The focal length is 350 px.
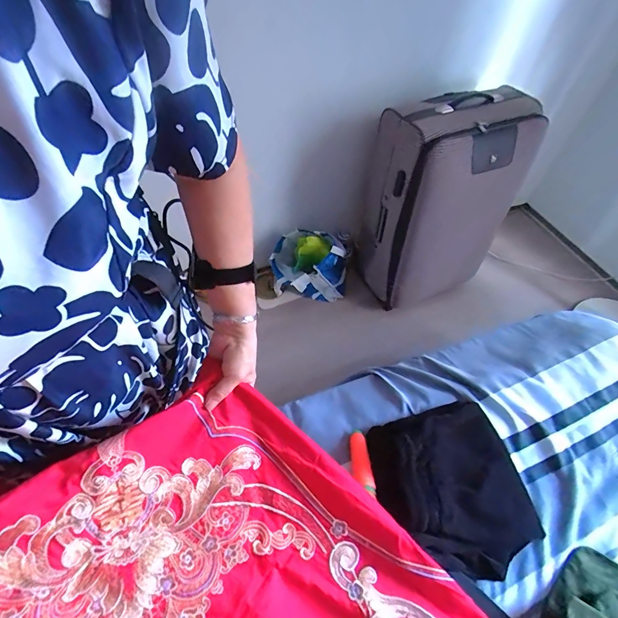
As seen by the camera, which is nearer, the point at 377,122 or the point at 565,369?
the point at 565,369

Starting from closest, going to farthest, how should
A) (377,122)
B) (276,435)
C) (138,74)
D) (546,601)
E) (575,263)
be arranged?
1. (138,74)
2. (276,435)
3. (546,601)
4. (377,122)
5. (575,263)

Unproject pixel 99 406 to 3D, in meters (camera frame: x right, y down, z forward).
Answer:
(-0.239, 0.111, 0.401)

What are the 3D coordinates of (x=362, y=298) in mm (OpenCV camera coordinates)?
(236, -45, 1554)

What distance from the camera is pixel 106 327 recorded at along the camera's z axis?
1.150ft

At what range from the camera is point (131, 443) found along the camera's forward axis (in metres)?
0.409

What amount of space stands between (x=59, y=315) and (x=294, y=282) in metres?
1.127

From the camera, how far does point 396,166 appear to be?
3.472ft

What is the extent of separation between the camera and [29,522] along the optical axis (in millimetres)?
346

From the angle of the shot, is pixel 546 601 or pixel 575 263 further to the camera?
pixel 575 263

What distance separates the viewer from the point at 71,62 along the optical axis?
14.5 centimetres

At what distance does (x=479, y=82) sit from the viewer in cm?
123.4

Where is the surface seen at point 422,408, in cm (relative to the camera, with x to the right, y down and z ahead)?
(23.3, 20.4, 72.4)

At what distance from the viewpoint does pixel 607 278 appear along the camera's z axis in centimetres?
152.5

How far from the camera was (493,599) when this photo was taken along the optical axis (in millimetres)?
544

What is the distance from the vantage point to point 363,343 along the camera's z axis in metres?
1.404

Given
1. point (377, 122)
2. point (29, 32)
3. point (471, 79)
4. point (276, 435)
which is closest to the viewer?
point (29, 32)

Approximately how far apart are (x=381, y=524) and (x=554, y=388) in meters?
0.523

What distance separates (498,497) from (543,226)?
62.05 inches

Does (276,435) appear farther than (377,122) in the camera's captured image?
No

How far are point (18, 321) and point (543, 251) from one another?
196.9cm

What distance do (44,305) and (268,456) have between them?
14.48 inches

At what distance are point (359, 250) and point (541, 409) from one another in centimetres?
95.7
